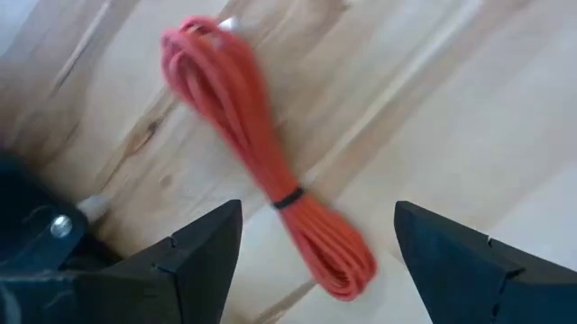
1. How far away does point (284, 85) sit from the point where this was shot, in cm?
14.3cm
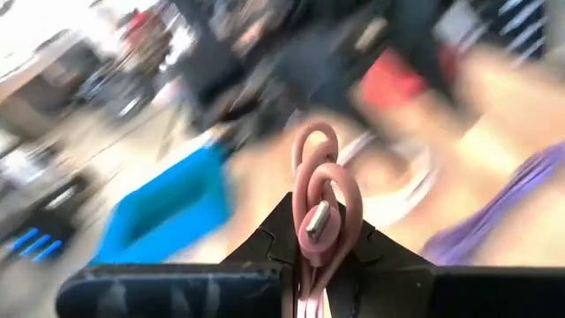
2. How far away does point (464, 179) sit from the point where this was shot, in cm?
30.6cm
